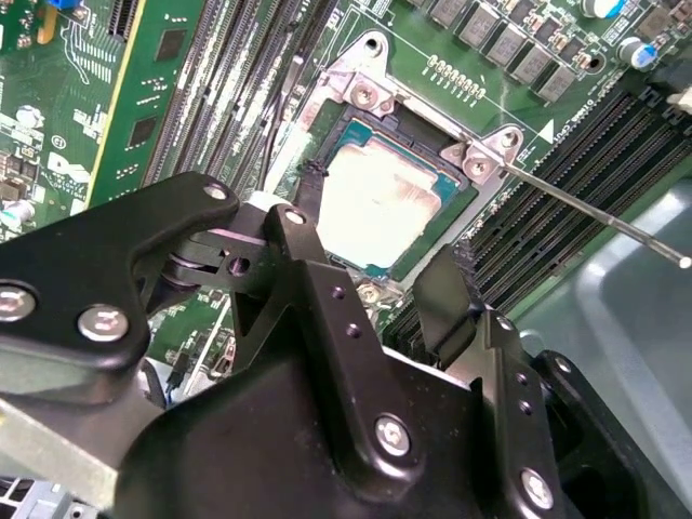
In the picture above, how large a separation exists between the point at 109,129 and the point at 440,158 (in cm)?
10.5

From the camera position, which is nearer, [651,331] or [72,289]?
[72,289]

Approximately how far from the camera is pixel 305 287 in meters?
0.08

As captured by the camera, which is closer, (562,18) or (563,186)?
(562,18)

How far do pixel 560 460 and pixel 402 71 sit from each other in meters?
0.12

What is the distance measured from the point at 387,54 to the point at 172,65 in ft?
0.22

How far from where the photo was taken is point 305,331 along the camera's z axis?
0.08 meters

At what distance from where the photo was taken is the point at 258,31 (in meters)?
0.13

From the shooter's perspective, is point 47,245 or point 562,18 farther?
point 562,18

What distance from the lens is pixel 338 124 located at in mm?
146

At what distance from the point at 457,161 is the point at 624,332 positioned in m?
0.09

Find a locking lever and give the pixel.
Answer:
[595, 216]

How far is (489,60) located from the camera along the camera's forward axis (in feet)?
0.42

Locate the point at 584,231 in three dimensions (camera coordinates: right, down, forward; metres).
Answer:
(0.093, -0.010, 0.165)

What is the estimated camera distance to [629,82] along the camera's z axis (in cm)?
13.4

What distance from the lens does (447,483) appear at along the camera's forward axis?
2.63 inches

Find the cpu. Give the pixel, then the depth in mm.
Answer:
[391,199], 155 mm

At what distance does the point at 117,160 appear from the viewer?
134 mm

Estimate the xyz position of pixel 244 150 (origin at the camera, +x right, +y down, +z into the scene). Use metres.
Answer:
(-0.036, -0.038, 0.154)
